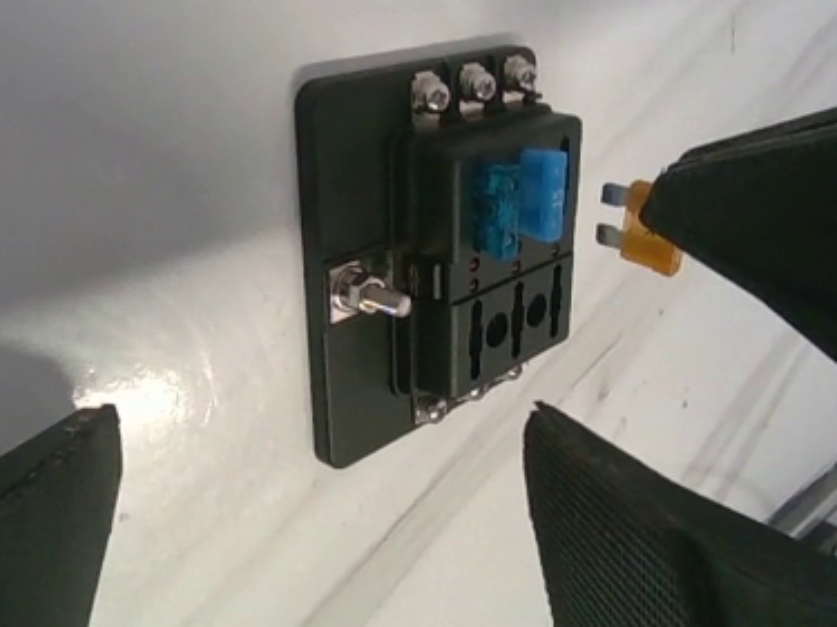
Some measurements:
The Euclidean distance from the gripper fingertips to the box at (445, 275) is 51 mm.
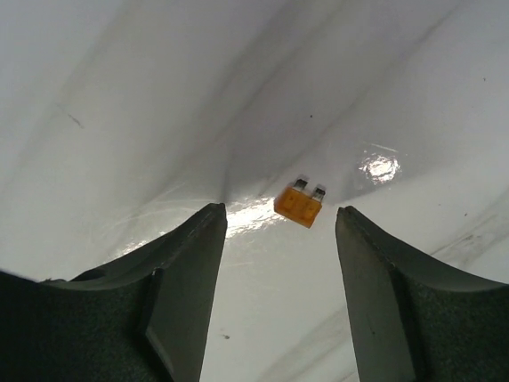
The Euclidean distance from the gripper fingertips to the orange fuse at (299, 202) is 14 mm.
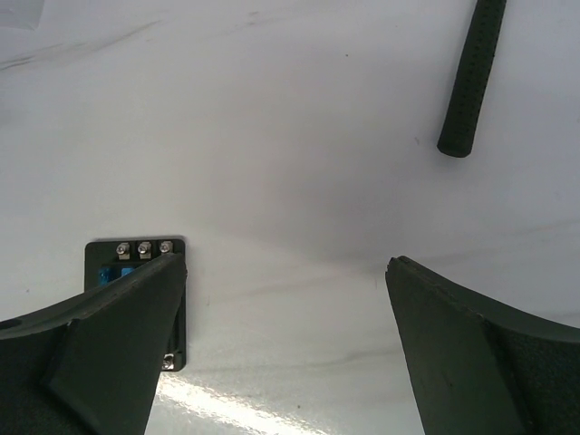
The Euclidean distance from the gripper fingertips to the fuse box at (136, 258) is 130 mm.
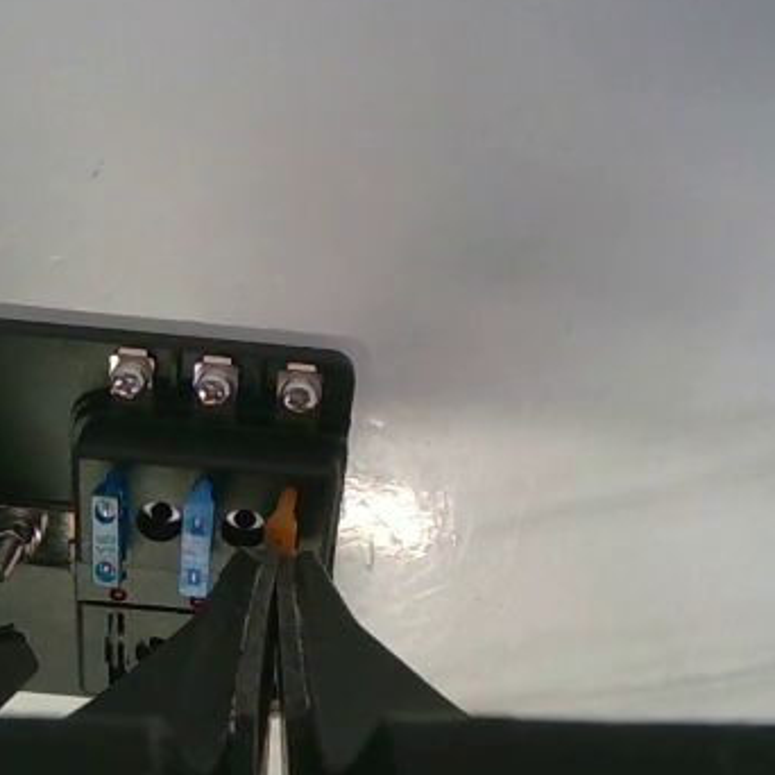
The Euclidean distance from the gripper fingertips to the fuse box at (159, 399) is 38 mm.
